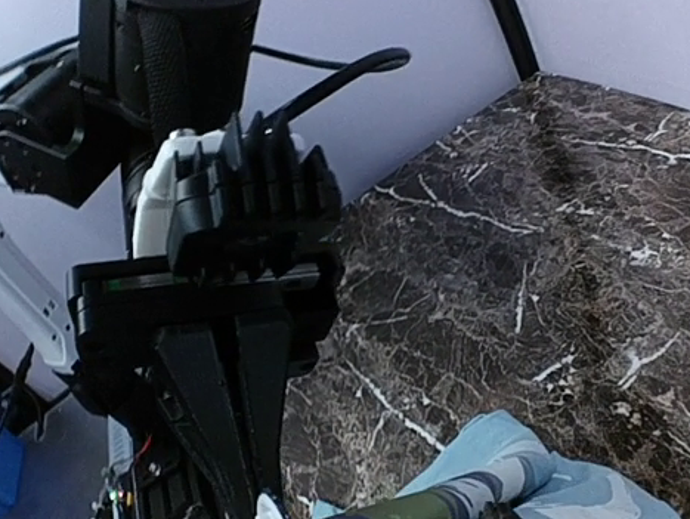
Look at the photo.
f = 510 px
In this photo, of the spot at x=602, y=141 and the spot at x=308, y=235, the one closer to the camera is the spot at x=308, y=235.
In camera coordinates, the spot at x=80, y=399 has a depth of 19.0 inches.
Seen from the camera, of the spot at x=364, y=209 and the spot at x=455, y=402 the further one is the spot at x=364, y=209.
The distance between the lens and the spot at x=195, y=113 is 7.3 inches.
